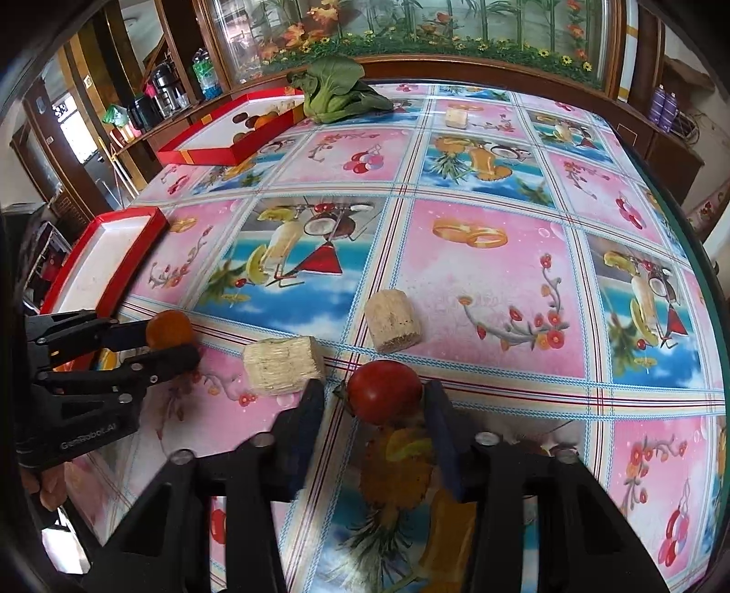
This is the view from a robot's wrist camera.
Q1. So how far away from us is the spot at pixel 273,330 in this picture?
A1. Its depth is about 6.4 in.

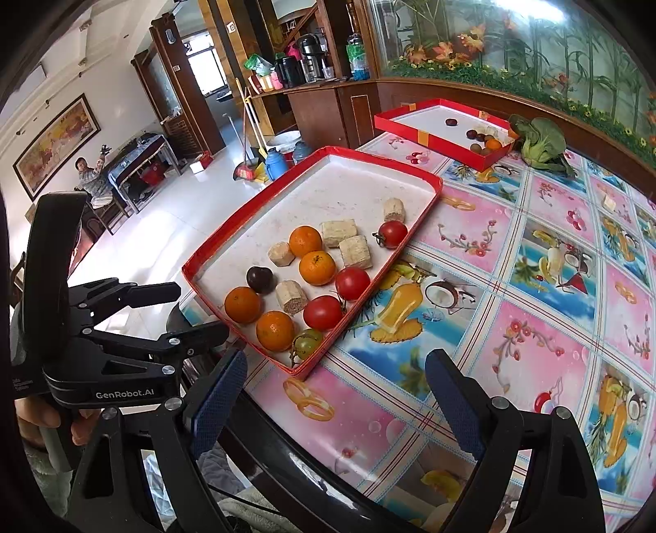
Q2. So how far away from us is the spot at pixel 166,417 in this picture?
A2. Its depth is about 2.4 in.

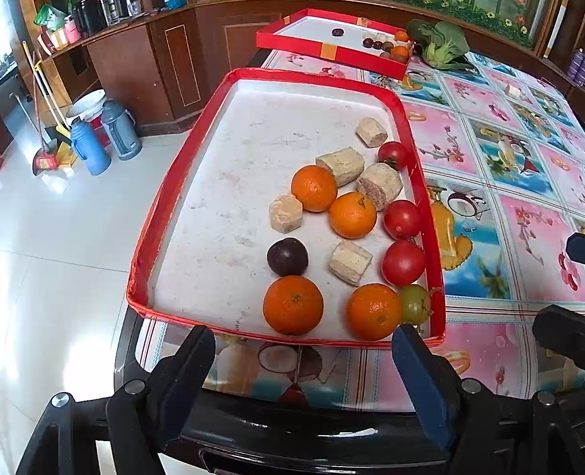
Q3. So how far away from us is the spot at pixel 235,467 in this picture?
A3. Its depth is about 5.5 in.

